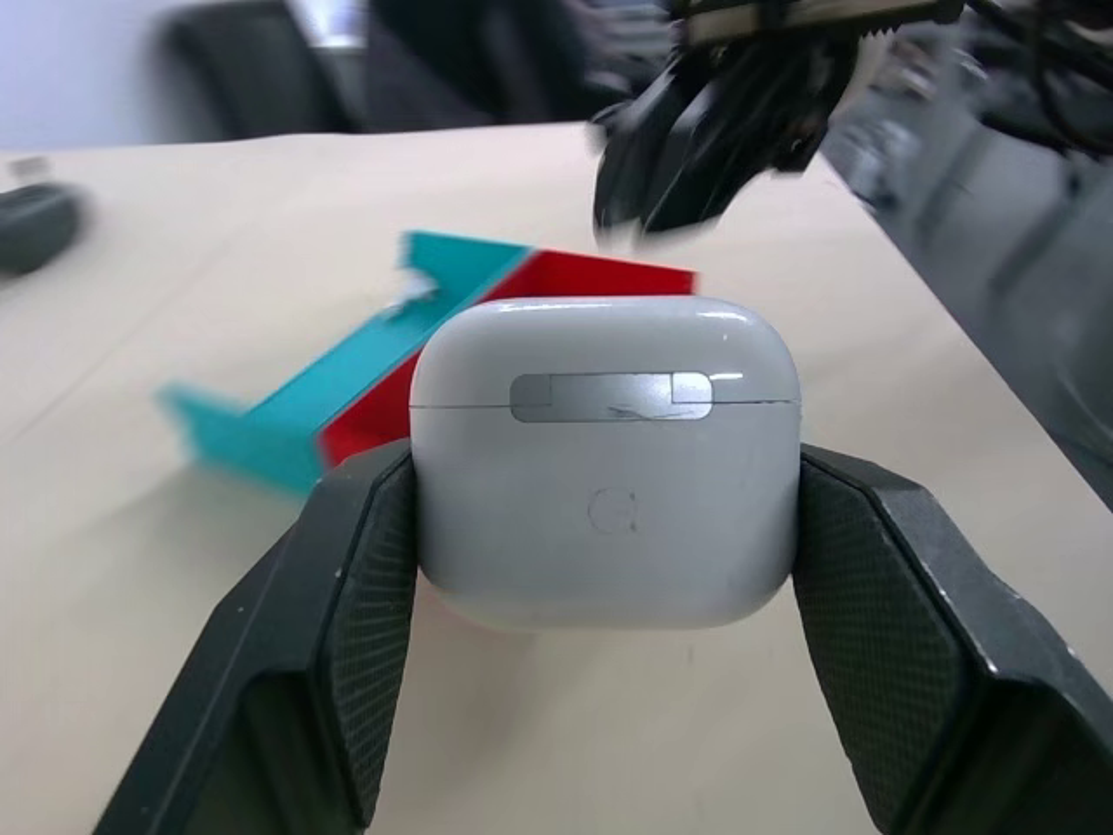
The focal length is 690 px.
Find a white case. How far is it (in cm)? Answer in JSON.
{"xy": [607, 456], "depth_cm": 8.8}
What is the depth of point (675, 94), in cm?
18.7
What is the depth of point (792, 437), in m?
0.090
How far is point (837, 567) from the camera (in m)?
0.083
